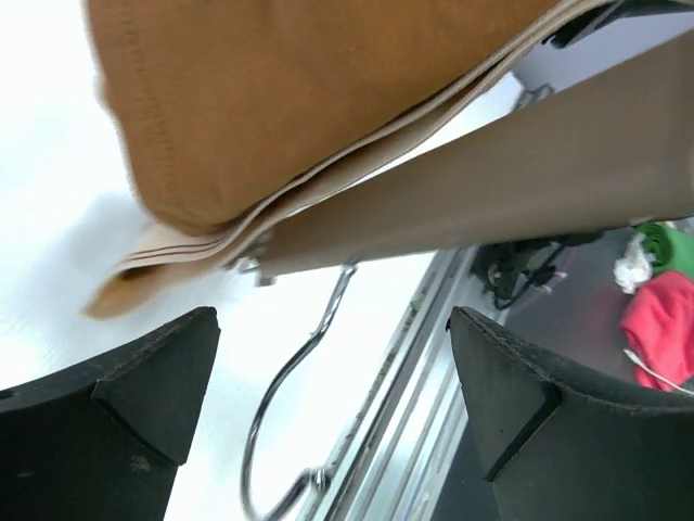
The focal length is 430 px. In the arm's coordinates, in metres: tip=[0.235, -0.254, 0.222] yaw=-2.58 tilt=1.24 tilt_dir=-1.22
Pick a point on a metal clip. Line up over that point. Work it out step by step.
Metal clip: pixel (319, 477)
Where the gripper would land: (200, 355)
Gap right in the picture ≈ 0.106 m
Gap up in the picture ≈ -0.096 m
Picture right, in the arm's axes = (cos(yaw), sin(yaw)) = (cos(-2.58), sin(-2.58)) = (-0.846, -0.533)
Picture up, in the arm's axes = (-sin(yaw), cos(yaw)) = (0.533, -0.846)
Move = gap right * picture right + gap up * picture up = 0.106 * (-0.846, -0.533) + (-0.096) * (0.533, -0.846) = (-0.141, 0.025) m
Goal = tip + move = (0.235, -0.254) + (-0.141, 0.025) = (0.094, -0.229) m
Length of the move = sqrt((-0.141)^2 + 0.025^2) = 0.143 m
Already lined up (within 0.02 m)? 0.143 >= 0.02, so no
